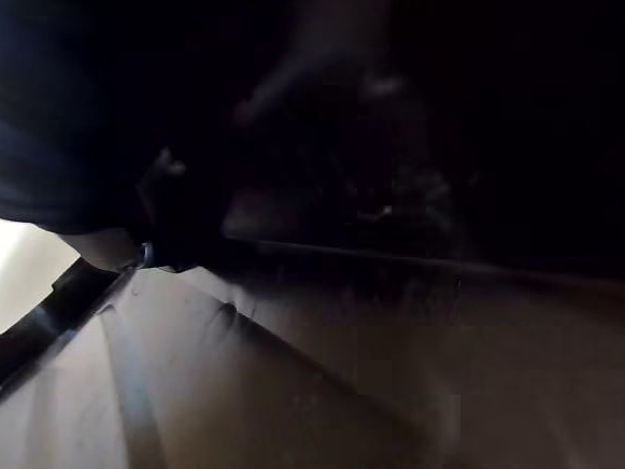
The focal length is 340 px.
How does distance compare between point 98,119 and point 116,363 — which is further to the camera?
point 116,363

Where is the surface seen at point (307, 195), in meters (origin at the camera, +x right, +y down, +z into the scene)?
(-0.001, -0.010, 0.086)

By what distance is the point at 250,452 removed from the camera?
67 mm

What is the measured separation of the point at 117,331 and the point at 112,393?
1.04 inches

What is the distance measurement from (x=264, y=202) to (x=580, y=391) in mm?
72

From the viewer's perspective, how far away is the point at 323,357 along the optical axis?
0.237 ft

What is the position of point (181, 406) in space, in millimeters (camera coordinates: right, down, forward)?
(-34, 44, 85)

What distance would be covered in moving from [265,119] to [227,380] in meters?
0.069

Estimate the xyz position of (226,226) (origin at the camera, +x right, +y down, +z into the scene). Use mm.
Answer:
(-24, -2, 93)

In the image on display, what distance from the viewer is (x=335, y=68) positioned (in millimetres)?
67

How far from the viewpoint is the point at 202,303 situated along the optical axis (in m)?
0.106

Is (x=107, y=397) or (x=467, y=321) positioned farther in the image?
(x=107, y=397)

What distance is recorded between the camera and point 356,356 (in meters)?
0.068

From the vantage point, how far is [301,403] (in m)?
0.067

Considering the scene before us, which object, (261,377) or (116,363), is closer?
(261,377)

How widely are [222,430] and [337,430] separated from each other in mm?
29

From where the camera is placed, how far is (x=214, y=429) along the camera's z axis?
75mm

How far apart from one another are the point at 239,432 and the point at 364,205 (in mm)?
59

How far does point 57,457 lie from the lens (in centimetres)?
9.9

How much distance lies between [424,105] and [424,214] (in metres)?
0.022

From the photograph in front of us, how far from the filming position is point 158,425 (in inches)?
3.35
